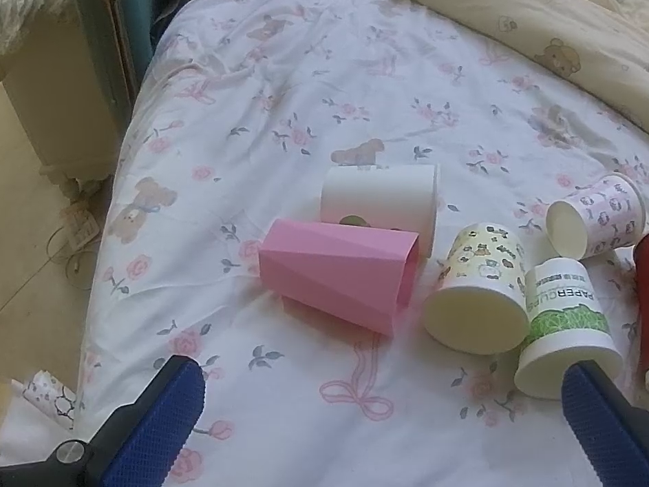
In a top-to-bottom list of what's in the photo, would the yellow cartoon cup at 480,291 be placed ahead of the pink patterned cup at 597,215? no
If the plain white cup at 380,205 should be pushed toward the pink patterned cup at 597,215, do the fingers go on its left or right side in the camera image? left
